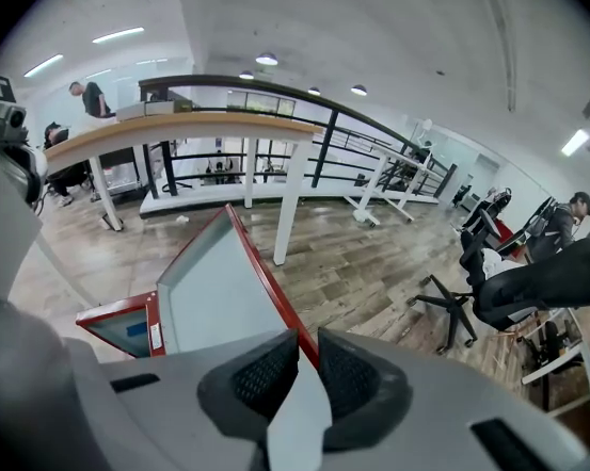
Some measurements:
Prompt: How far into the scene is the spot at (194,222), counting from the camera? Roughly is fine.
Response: approximately 116 centimeters

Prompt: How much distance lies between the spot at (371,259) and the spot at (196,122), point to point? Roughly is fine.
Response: approximately 132 centimeters

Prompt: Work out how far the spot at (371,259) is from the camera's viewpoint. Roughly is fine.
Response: approximately 120 centimeters

